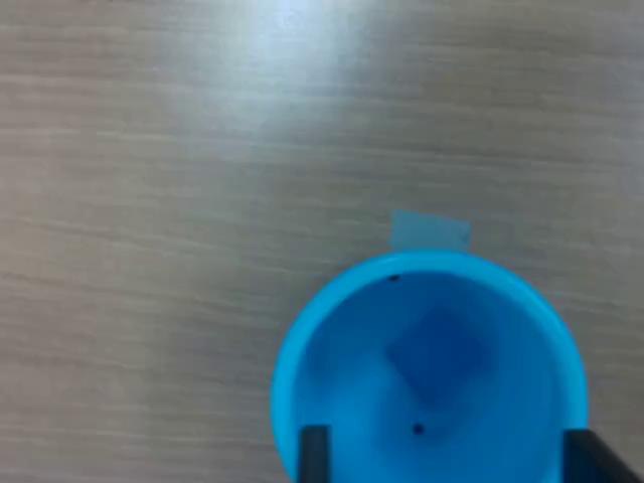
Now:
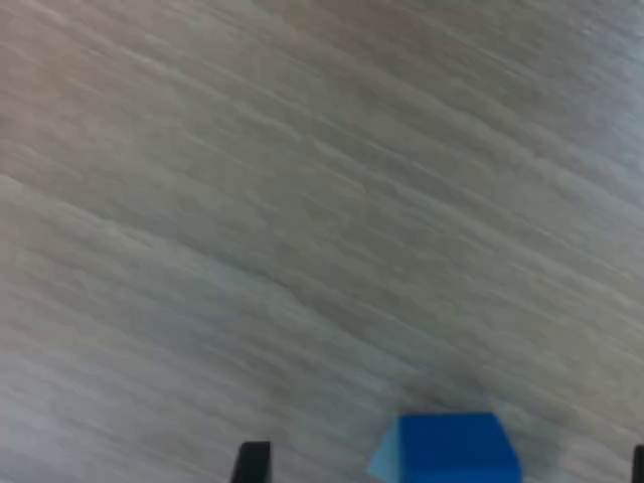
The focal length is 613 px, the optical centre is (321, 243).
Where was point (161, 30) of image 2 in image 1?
out of view
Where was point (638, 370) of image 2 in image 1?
out of view
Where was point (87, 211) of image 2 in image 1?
out of view
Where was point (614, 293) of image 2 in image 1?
out of view
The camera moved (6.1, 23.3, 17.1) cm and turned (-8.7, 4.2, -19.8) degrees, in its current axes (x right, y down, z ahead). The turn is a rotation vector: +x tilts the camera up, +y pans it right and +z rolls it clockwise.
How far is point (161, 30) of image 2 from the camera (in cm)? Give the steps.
Same point in image 1: out of view, so can't triangulate
Depth: about 14.5 cm
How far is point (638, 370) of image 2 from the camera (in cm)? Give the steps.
Same point in image 1: out of view, so can't triangulate
Depth: about 16.2 cm
